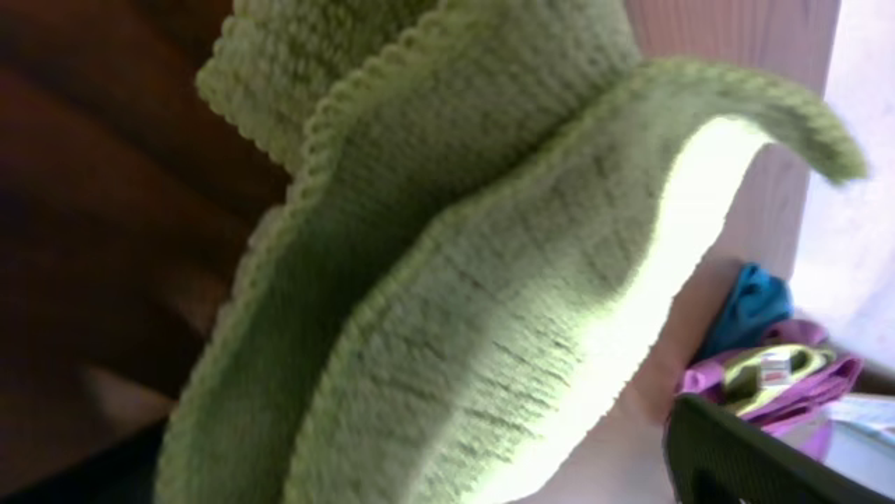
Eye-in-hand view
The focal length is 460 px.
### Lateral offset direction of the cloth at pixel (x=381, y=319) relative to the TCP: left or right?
left

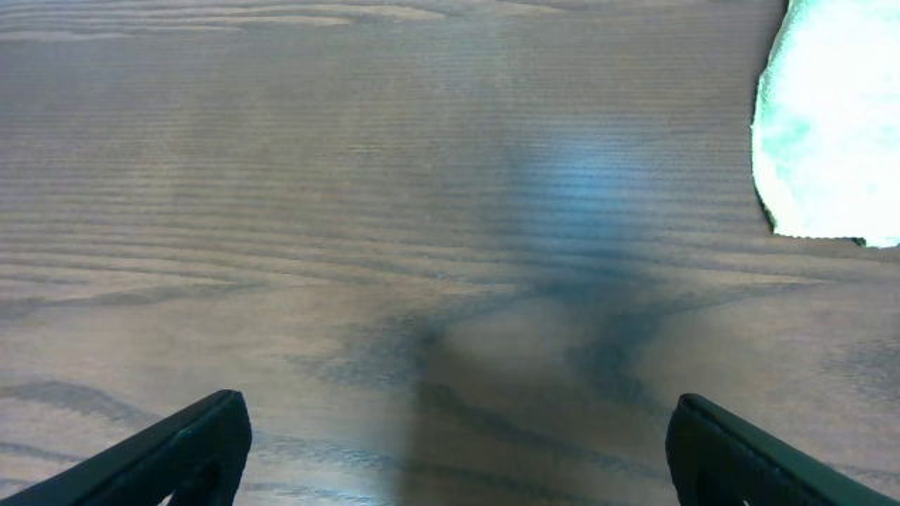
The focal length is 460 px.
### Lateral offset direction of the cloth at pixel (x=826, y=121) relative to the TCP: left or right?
right

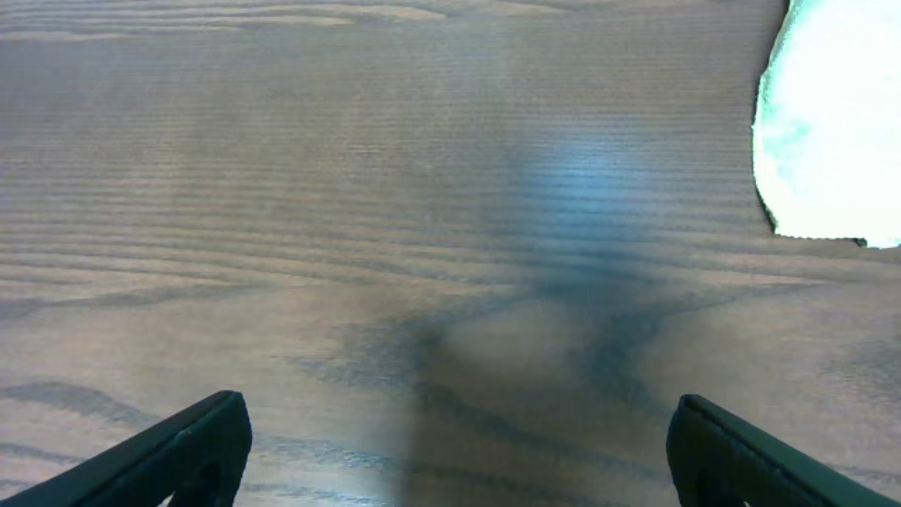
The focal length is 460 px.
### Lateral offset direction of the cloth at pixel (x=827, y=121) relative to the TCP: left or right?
right

